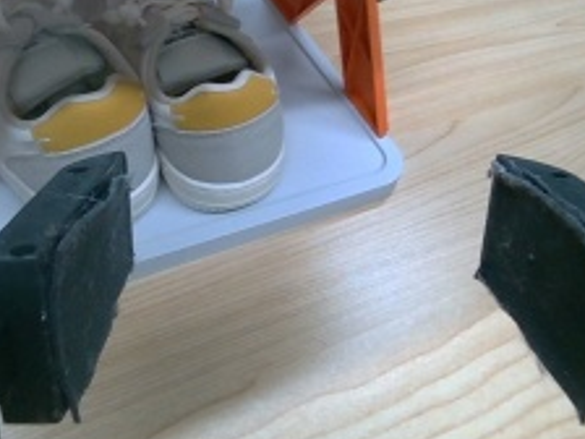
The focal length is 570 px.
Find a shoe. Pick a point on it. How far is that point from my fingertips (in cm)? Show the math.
Where the fingertips would meet: at (304, 192), depth ≈ 11.2 cm
Shoe: at (171, 27), depth ≈ 25.5 cm
Forward = object depth − fingertip depth = 25.5 − 11.2 = 14.3 cm
Right of the fingertips ≈ -4.7 cm
Down from the fingertips ≈ -6.6 cm
Total distance = √(forward² + right² + down²) = √(14.3² + (-4.7)² + (-6.6)²) = 16.4 cm
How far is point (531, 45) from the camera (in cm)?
41.1
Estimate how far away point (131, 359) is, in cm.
22.6
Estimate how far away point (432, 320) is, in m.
0.25
